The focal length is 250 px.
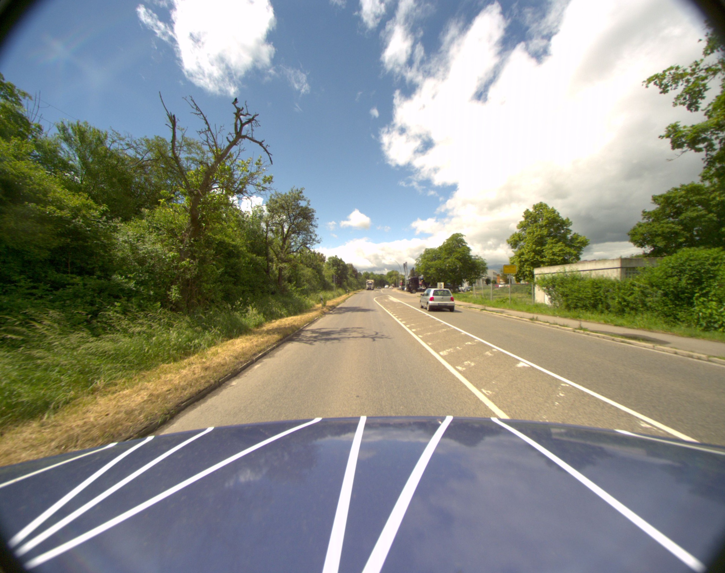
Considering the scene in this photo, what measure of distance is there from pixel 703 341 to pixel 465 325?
250 inches

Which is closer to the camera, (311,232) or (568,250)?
(311,232)

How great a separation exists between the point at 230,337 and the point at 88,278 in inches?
160

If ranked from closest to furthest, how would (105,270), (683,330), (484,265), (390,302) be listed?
1. (105,270)
2. (683,330)
3. (390,302)
4. (484,265)

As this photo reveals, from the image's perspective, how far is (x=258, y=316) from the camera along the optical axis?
1185 centimetres

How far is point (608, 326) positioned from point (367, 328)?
9341mm

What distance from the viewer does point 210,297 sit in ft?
29.9

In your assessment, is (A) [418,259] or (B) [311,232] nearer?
(B) [311,232]

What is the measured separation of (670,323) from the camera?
9283 mm

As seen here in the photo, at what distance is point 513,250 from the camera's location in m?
33.2

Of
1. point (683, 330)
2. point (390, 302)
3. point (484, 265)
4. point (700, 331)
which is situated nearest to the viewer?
point (683, 330)

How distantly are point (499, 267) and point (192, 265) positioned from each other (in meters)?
73.1

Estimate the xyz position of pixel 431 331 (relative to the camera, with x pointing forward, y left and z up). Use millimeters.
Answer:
(9084, -2418, -1519)

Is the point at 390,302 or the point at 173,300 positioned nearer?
the point at 173,300

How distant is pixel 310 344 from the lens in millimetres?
7764

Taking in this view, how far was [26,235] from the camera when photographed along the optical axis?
5.63 m

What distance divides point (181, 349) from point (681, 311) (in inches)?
628

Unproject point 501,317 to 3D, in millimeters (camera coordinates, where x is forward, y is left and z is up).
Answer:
(13715, -7393, -1515)

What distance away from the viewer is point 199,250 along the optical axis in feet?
28.4

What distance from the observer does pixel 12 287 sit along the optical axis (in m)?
5.55

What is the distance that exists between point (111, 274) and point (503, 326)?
13.5 meters

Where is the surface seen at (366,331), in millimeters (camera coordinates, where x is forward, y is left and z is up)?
(9422, -92, -1560)

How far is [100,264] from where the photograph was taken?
6791mm
